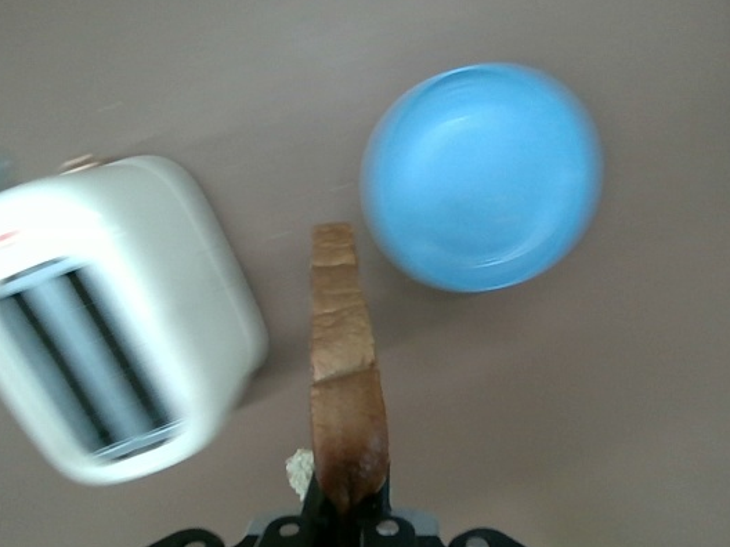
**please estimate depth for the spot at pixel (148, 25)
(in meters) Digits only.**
0.464

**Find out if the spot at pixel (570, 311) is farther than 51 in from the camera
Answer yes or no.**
no

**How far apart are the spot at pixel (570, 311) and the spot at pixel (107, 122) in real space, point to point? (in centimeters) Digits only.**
47.0

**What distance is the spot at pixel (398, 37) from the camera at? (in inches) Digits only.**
18.2

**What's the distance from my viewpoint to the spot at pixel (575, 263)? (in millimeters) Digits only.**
515

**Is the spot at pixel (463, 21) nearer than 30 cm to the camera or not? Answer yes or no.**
no

